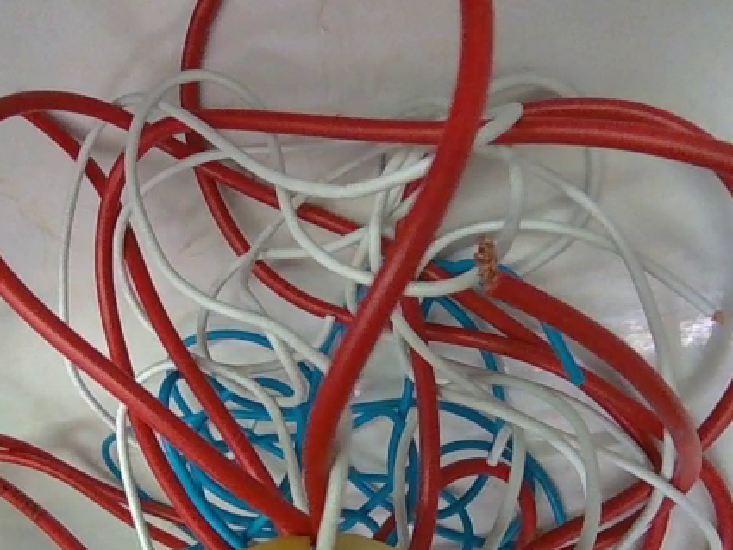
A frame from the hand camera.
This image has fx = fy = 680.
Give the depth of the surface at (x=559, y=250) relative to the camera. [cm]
About 11.7cm
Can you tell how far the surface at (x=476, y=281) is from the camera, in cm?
About 11.4cm
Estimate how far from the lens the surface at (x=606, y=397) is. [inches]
About 4.7in
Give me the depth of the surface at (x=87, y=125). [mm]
About 136mm
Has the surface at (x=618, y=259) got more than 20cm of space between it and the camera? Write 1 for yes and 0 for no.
0
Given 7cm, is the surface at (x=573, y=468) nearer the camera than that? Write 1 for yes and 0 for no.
0
